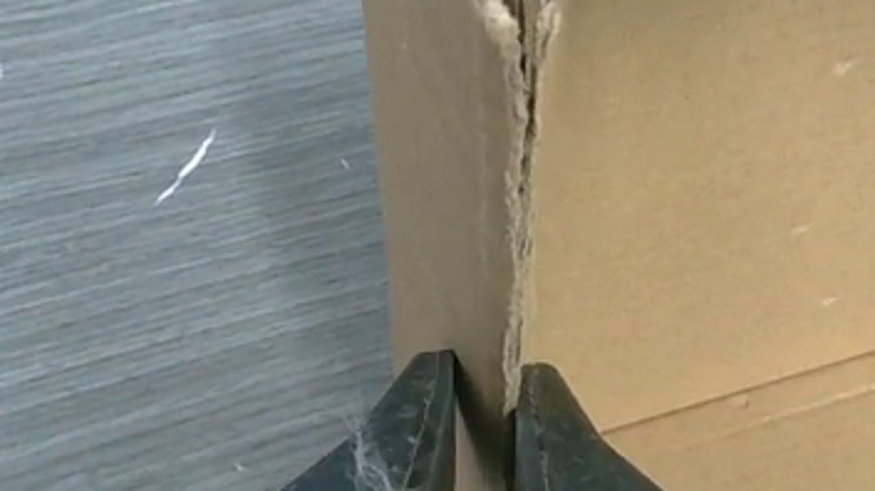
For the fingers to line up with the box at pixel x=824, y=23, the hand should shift seven centimetres right.
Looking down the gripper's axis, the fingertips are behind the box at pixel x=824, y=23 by seven centimetres.
